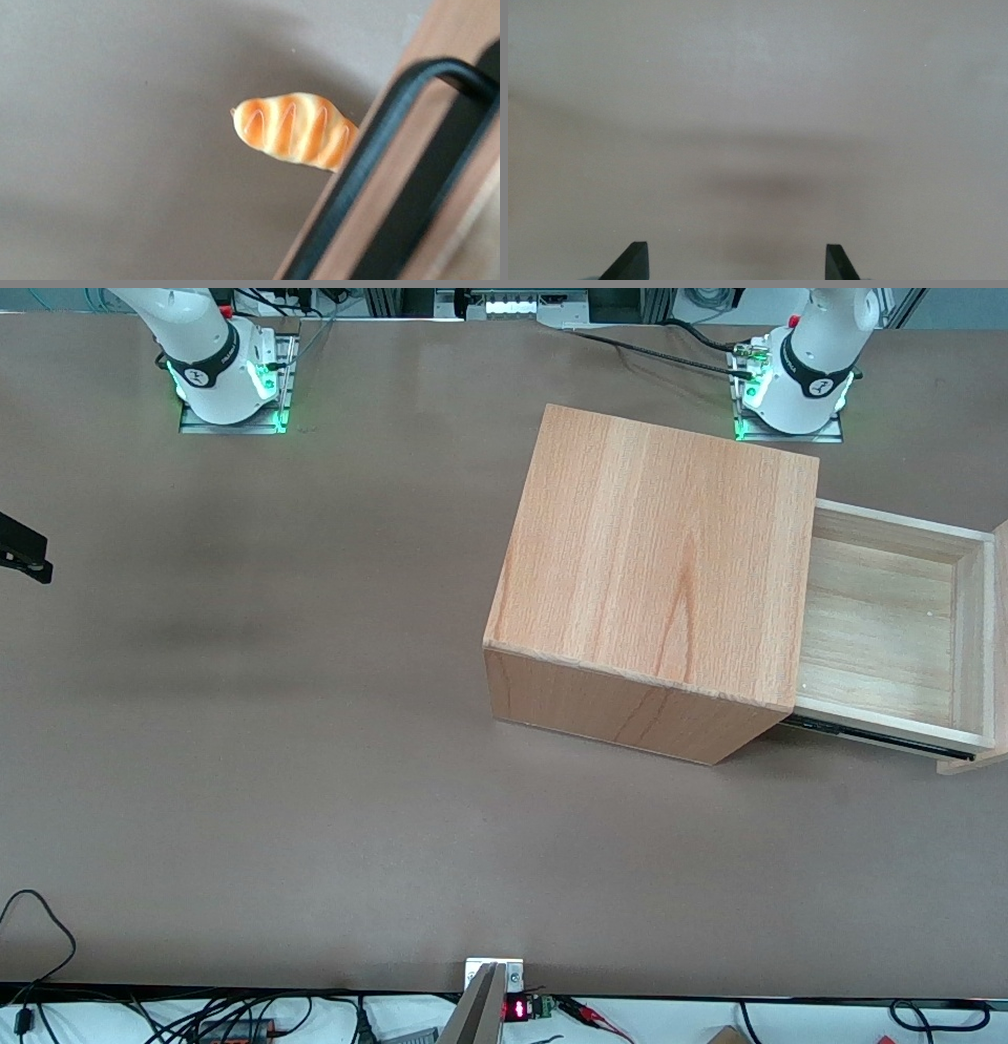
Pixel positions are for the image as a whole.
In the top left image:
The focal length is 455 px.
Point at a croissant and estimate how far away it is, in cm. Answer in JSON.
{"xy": [293, 129], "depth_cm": 38.0}
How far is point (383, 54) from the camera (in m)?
0.413
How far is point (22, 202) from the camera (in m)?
0.402
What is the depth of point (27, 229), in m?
0.409
